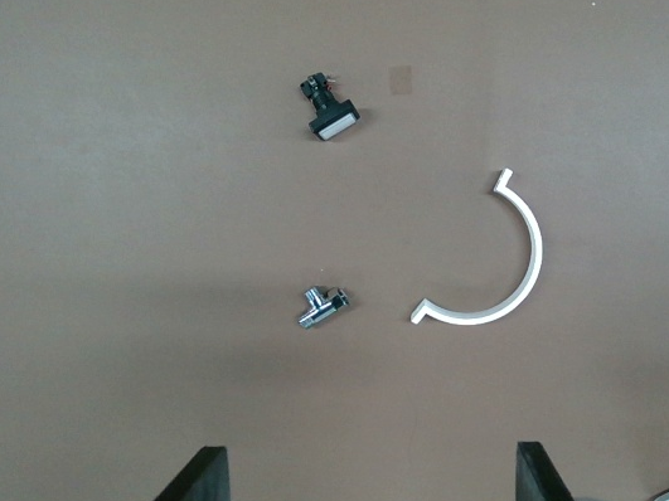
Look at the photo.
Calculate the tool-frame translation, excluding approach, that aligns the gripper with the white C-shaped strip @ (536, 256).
15.0 cm to the right; 4.6 cm up.
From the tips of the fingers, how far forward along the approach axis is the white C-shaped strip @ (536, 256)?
36.9 cm.
